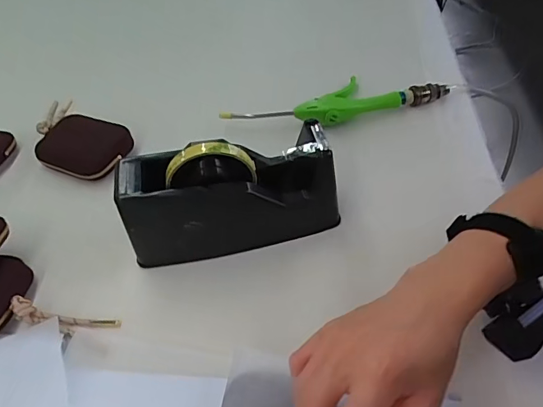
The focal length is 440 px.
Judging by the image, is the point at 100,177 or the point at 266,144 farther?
the point at 266,144

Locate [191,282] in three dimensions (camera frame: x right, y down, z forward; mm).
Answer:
(-75, 75, 407)

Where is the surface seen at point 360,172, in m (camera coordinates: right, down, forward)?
(0.104, -0.036, 0.511)

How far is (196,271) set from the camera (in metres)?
0.415

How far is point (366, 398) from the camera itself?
0.780 ft

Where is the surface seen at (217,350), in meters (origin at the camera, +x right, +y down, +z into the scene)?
(-0.045, 0.122, 0.361)

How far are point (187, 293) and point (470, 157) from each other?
1.199 feet

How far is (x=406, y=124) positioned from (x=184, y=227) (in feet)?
1.017

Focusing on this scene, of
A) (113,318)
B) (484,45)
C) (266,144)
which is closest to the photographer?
(113,318)

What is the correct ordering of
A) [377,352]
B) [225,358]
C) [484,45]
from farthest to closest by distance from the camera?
[484,45] → [225,358] → [377,352]

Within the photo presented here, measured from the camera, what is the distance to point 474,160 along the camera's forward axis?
521 mm

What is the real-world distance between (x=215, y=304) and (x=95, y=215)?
187 millimetres

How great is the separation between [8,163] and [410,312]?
48.6 centimetres

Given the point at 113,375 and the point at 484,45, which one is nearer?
the point at 113,375

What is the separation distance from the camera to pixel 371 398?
0.237 meters

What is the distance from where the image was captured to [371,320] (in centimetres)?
27.3

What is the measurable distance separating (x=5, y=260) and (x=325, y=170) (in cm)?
31.9

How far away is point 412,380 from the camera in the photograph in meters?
0.247

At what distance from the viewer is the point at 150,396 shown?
345 millimetres

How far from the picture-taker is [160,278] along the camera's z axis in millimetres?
413

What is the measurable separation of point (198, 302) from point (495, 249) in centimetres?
24.4

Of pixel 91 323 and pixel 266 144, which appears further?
pixel 266 144

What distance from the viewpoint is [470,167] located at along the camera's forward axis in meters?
0.518
